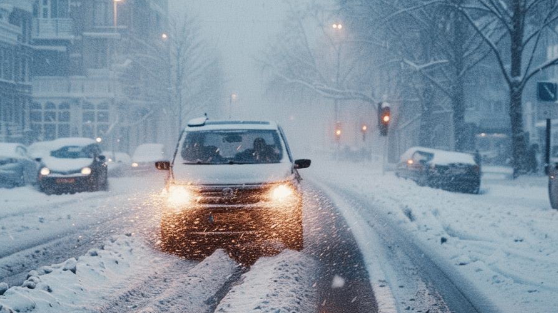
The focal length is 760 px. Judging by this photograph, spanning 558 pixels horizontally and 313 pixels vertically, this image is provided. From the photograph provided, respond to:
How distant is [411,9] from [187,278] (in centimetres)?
2254

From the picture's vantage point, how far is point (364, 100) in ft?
142

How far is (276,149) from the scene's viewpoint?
10884 millimetres

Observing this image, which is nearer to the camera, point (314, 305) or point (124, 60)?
point (314, 305)

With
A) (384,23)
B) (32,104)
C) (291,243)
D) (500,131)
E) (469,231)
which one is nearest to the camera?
(291,243)

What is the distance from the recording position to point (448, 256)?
10593 mm

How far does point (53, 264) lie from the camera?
8967mm

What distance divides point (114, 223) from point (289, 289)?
728cm

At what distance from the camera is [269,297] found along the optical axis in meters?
6.92

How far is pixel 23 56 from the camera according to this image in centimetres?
5252

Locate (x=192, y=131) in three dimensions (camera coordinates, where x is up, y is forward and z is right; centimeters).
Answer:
(36, 1104, -125)

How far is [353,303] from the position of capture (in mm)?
7144

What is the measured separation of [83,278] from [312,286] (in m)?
2.36

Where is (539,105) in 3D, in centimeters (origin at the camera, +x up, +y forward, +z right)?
(140, 2137, 711)

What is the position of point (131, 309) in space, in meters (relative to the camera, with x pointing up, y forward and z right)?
(-1.34, 6.62, -1.29)

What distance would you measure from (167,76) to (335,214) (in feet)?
151

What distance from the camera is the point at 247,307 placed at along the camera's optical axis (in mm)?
6508

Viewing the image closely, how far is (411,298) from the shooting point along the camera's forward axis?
24.3 ft

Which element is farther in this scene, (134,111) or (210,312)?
(134,111)

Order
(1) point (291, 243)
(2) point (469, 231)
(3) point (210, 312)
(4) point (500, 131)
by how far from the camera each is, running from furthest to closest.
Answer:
(4) point (500, 131) → (2) point (469, 231) → (1) point (291, 243) → (3) point (210, 312)

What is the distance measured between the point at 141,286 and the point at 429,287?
117 inches

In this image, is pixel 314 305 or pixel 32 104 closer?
pixel 314 305

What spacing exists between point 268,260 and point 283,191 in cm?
101
